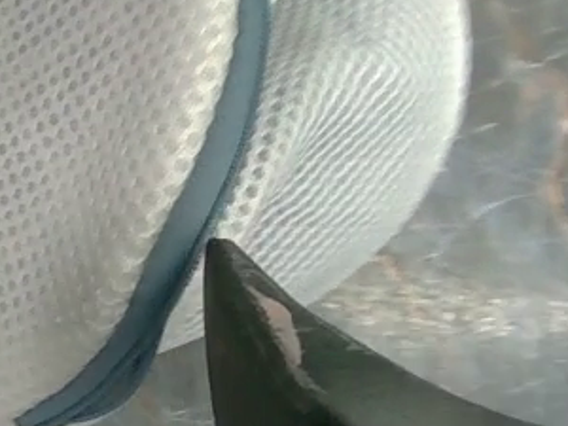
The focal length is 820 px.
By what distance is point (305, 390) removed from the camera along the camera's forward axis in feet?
0.28

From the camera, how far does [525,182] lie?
31.0 centimetres

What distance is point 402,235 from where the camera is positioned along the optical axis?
0.31 meters

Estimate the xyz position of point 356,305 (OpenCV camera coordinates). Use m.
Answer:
(0.024, 0.033, 0.309)

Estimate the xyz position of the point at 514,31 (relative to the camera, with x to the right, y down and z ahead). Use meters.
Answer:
(0.078, -0.064, 0.303)

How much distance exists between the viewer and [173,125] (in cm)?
14.8

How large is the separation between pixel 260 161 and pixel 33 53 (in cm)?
5.5

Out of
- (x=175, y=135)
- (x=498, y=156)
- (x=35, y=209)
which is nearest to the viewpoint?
(x=175, y=135)

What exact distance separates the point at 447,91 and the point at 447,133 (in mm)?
14

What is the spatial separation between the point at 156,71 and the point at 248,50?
18 mm

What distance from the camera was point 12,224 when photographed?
177 mm

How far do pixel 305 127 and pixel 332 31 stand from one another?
2.5cm

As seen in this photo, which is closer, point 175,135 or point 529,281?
point 175,135

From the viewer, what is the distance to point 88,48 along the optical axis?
0.17 metres

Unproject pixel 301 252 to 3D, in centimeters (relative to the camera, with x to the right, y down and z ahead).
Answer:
(0.3, 0.9, 20.4)

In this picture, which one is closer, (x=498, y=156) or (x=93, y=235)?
(x=93, y=235)

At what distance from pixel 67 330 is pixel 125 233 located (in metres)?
0.03

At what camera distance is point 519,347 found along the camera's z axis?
1.042 ft

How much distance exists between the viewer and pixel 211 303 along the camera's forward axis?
0.14m

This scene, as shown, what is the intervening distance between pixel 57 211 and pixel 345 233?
7.9cm

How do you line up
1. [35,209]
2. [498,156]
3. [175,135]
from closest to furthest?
[175,135] < [35,209] < [498,156]

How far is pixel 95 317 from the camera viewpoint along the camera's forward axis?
16.3 centimetres

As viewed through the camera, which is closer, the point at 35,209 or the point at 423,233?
the point at 35,209
